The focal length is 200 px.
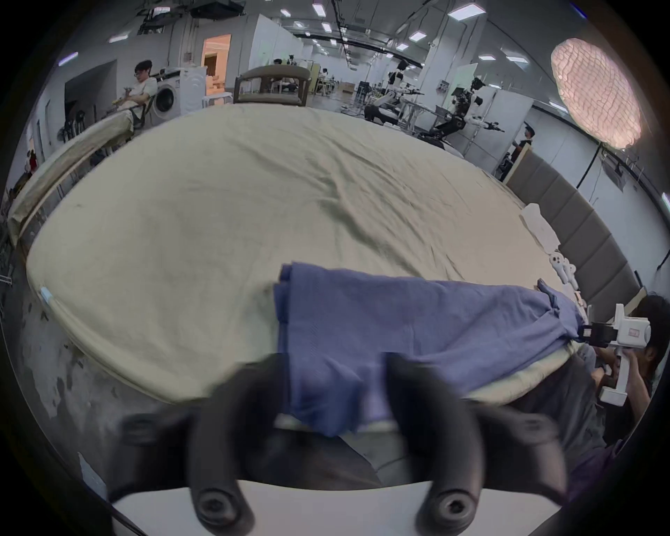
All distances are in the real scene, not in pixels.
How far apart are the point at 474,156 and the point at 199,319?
3946 millimetres

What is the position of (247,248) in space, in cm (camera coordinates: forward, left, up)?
(19.4, 9.2, 2.1)

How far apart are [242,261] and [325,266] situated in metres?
0.084

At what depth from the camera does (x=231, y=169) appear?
281mm

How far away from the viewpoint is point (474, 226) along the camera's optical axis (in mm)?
355

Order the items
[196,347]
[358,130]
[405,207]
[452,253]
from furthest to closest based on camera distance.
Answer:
[358,130], [405,207], [452,253], [196,347]

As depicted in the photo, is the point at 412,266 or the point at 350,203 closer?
the point at 412,266

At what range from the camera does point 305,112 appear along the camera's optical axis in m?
0.672

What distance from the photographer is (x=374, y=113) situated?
3027 millimetres

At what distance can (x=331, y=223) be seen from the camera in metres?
0.243

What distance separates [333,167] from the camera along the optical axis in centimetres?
34.4

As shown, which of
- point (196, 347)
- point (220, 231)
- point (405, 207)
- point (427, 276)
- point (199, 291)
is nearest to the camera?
point (196, 347)

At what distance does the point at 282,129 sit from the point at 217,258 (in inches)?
18.03

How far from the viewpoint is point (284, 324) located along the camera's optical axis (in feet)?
0.504

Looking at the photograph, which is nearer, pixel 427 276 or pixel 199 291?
pixel 199 291

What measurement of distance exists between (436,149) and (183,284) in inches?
45.54

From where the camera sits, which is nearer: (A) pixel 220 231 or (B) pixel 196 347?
(B) pixel 196 347

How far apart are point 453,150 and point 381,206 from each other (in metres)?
2.836

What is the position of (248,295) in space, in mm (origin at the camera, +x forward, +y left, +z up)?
(165, 77, -24)

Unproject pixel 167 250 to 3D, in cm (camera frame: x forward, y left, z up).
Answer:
(16.8, 18.7, 2.0)

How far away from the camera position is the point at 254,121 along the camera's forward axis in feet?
1.575

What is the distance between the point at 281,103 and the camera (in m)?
1.123
